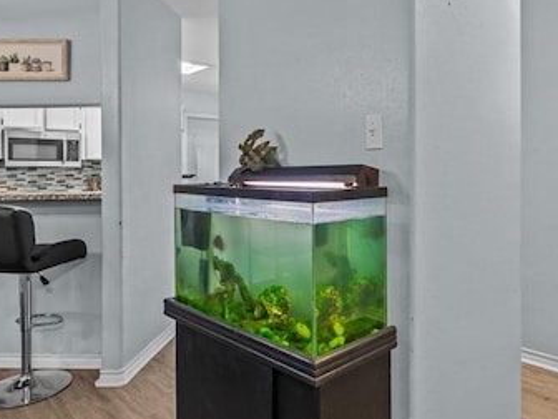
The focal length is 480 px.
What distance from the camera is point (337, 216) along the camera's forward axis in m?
1.34

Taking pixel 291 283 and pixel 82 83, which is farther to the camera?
pixel 82 83

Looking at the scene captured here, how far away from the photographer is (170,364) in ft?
10.5

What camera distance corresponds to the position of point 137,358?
10.4 ft

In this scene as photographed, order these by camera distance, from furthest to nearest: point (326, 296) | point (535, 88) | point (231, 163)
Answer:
point (535, 88), point (231, 163), point (326, 296)

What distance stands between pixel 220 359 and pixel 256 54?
122cm

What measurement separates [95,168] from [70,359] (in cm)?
180

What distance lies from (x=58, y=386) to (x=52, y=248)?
0.80 meters

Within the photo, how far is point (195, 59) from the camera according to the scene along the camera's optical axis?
5.47m

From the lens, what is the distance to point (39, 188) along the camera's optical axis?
3.98m

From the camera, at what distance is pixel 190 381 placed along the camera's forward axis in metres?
1.82

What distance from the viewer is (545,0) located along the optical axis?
2.61m

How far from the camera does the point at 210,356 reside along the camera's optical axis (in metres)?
1.70

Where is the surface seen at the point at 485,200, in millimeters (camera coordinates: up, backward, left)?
(36, -1726, -777)

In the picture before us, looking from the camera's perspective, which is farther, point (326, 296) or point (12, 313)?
point (12, 313)

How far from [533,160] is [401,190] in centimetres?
178

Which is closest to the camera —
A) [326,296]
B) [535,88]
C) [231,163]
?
[326,296]

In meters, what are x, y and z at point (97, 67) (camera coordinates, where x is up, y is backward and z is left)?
(0.91, -3.04, 1.13)

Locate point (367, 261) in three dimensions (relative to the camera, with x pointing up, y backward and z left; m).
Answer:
(-0.16, -1.48, -0.28)

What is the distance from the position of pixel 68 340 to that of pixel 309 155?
7.19 ft

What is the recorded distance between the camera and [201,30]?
14.6 feet

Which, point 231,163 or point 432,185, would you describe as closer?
point 432,185

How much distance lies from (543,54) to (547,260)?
1.24 meters
